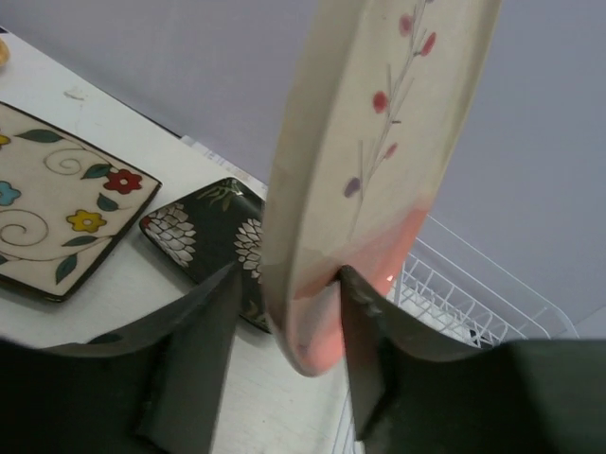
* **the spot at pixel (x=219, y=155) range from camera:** 637 millimetres
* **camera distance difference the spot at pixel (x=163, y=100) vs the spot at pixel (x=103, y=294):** 270 millimetres
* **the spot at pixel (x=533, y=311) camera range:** 645 millimetres
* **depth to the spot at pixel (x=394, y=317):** 93 millimetres
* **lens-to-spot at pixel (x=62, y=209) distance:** 372 millimetres
